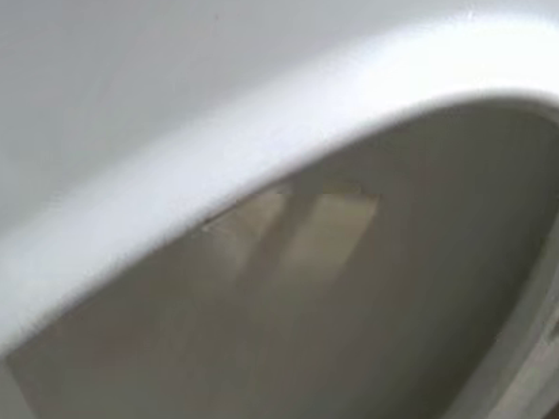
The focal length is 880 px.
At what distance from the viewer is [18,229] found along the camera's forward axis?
0.449 feet

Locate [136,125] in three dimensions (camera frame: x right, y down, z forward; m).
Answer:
(-0.023, -0.013, 0.139)

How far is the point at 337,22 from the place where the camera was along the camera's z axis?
14.8cm

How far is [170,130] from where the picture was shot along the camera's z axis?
14.2 centimetres

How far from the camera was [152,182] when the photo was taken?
0.14 metres

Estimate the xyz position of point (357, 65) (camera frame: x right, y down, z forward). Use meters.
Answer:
(0.013, -0.024, 0.152)

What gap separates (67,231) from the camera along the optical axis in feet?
0.46

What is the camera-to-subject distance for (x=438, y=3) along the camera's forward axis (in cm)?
15.7

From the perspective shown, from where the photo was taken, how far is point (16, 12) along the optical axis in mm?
125

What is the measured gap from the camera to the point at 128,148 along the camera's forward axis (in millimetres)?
140

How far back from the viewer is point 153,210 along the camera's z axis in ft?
0.47

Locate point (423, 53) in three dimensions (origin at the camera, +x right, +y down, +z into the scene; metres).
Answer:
(0.025, -0.027, 0.157)
